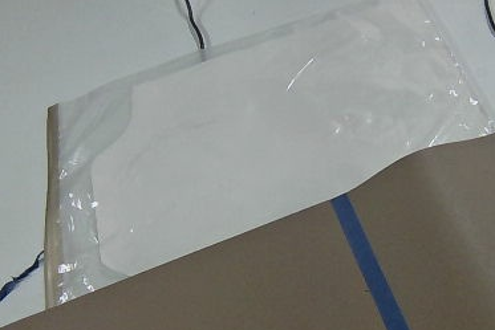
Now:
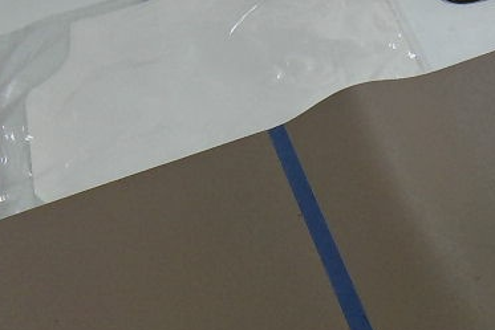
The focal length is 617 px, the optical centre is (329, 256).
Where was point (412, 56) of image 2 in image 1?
[474, 102]
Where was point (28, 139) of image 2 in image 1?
[94, 206]
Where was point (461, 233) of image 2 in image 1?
out of view
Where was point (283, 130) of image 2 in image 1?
[346, 200]
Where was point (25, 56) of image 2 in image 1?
[90, 122]
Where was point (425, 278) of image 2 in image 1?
out of view
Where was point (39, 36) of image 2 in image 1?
[102, 101]
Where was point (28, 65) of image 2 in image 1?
[93, 131]
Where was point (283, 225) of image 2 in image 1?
[350, 302]
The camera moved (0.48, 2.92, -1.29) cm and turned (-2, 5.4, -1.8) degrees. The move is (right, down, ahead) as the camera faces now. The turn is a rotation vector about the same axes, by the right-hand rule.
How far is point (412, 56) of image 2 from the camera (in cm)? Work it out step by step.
Same point in image 1: (474, 102)
Lens distortion: small
With the camera's turn undone = (474, 102) rotated by (2, -5.4, 1.8) degrees = (420, 86)
Disparity in y = 86 − 56 = 30 px
Pixels from centre = 86 − 256 = -170 px
Depth = (focal length × move down − pixels from centre × move ahead) / disparity = (617 × 2.92 − (-170) × (-1.29)) / 30 = (1801.64 − 219.3) / 30 = 1582.34 / 30 = 52.7 cm
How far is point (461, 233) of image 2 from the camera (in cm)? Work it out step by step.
Same point in image 1: out of view, so can't triangulate
Estimated depth ≈ 32.1 cm
